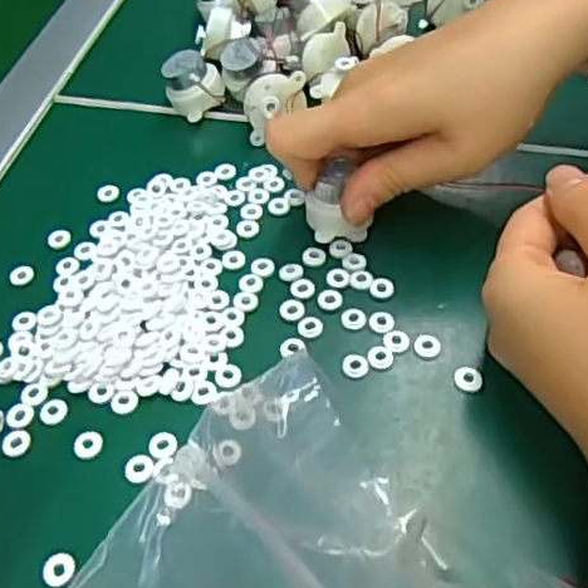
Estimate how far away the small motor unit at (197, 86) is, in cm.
41.5
